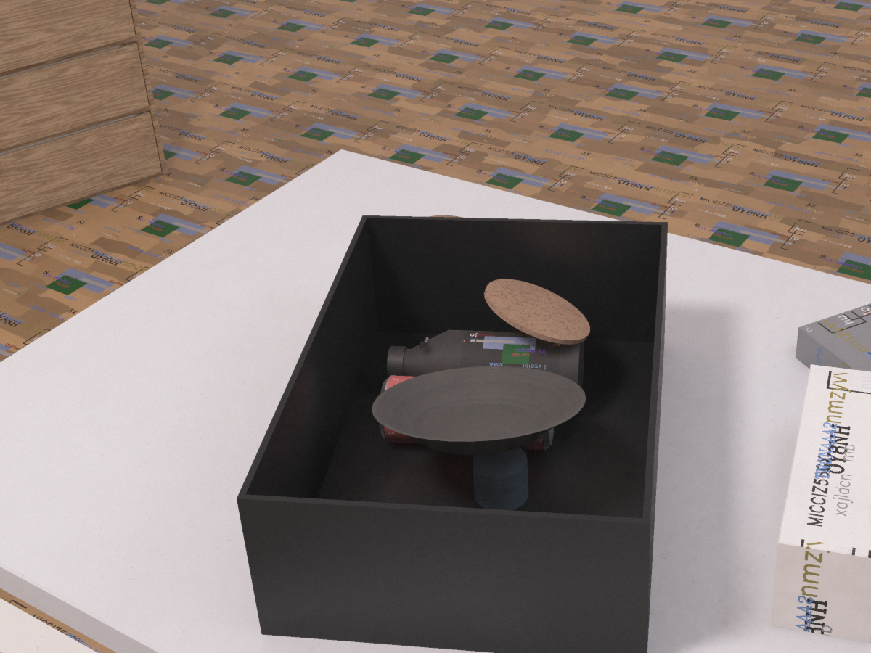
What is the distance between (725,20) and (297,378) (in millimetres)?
2832

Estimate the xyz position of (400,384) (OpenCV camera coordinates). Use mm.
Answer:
(-27, 44, 1056)

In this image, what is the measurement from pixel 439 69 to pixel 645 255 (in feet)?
7.646

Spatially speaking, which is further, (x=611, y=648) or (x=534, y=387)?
(x=534, y=387)

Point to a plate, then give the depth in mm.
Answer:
(479, 408), 1048 mm

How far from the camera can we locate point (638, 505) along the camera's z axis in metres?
1.022

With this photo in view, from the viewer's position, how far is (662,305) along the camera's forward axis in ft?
3.395

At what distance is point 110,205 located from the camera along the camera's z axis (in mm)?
2895

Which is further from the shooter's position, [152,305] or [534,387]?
[152,305]

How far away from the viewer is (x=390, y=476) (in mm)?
1070

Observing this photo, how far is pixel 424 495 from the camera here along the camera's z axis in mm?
1048

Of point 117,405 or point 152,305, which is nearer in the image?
point 117,405

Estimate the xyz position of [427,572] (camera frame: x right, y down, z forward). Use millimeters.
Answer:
(-5, 158, 882)

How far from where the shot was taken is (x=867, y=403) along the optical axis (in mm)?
992

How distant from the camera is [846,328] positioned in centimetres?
114.9

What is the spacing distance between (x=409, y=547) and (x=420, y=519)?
0.084 ft

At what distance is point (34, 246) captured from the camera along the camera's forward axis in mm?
2764

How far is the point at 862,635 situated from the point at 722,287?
1.478ft
